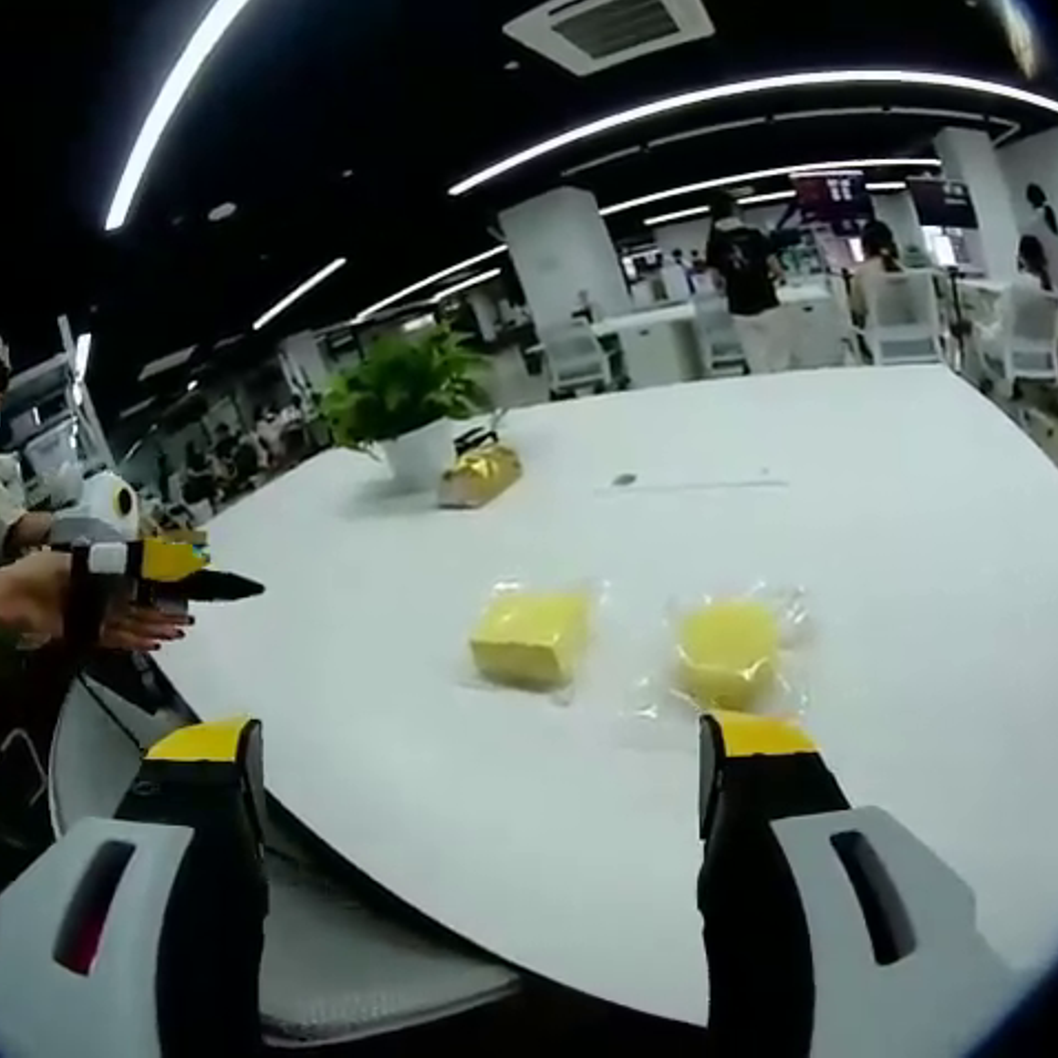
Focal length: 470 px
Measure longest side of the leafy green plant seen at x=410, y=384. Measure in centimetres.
34.5cm, roughly.
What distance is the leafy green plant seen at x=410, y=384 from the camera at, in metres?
0.874m from the camera.
